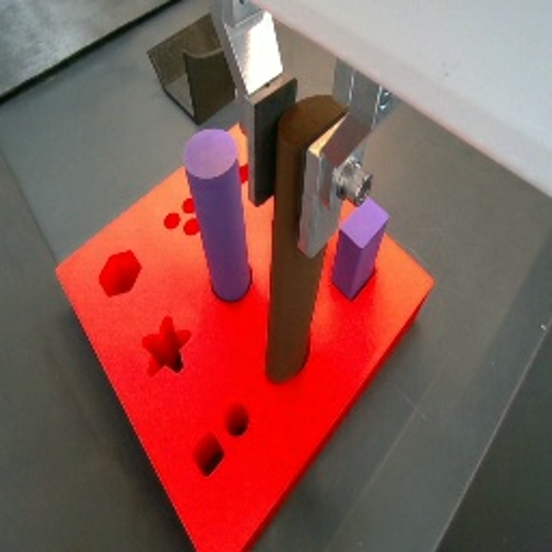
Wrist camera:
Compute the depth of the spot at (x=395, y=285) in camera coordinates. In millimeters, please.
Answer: ~277 millimeters
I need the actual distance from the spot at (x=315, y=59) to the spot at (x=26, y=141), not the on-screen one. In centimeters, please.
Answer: ~41 centimeters
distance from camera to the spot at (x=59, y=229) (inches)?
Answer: ~15 inches
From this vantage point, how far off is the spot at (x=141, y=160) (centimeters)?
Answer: ~42 centimeters
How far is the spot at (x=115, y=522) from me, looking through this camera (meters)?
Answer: ~0.22 meters
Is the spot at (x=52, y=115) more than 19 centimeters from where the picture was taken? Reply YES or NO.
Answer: YES
